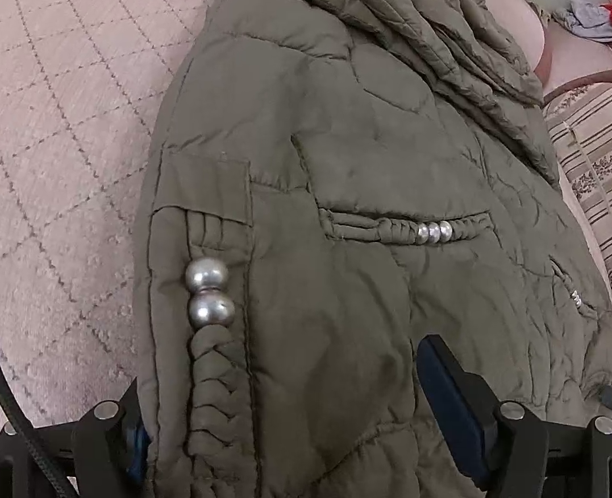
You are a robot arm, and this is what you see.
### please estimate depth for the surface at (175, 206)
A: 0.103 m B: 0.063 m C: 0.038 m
A

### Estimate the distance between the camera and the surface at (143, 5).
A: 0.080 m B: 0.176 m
B

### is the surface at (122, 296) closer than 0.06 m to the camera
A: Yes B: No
B

